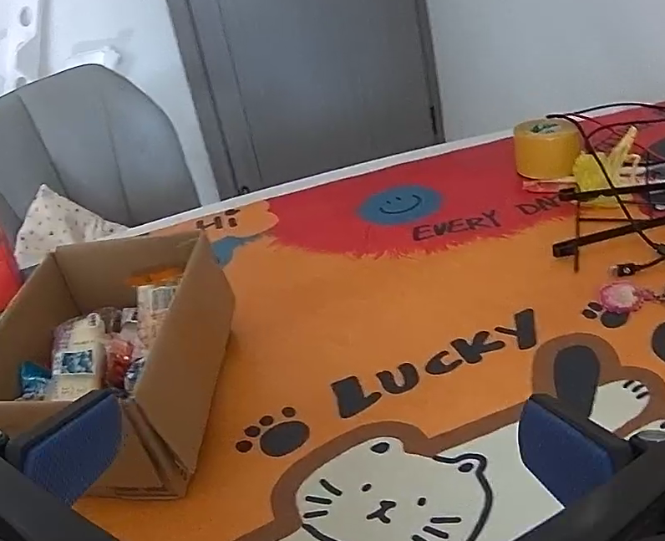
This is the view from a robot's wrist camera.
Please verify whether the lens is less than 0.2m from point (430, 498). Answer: No.
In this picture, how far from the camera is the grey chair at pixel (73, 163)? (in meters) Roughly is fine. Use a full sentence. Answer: The z-distance from the camera to the grey chair at pixel (73, 163) is 1.11m.
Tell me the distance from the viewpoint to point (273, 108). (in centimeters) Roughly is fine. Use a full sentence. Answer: The distance between the lens and point (273, 108) is 214cm.
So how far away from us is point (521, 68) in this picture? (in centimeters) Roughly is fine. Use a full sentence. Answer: Measured from the camera, point (521, 68) is 149cm away.
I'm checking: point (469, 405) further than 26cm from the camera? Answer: Yes.
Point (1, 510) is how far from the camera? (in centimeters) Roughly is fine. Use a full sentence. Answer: The z-distance from the camera to point (1, 510) is 7cm.
